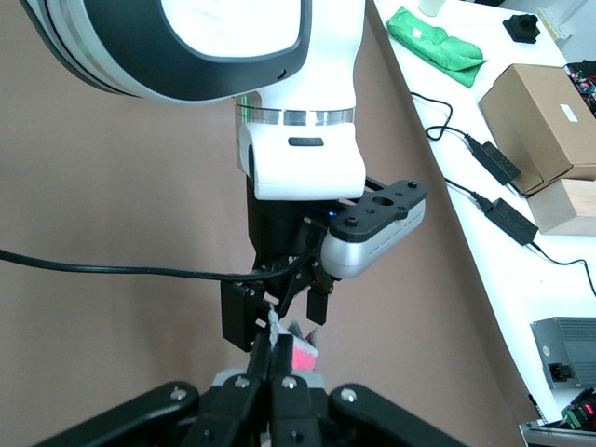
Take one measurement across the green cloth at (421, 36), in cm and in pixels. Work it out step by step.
Real size ~ 27.9 cm
Edges: (391, 18), (477, 70)
Apparent size = sqrt((477 - 391)**2 + (70 - 18)**2) = 100 px
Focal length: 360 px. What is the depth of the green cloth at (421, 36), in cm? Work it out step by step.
Distance = focal length * real size / apparent size = 360 * 27.9 / 100 = 100.4 cm
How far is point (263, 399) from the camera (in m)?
0.123
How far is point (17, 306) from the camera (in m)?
0.477
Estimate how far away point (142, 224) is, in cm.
57.3
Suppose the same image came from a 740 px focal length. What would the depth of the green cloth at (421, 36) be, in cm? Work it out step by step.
Distance = focal length * real size / apparent size = 740 * 27.9 / 100 = 206.5 cm
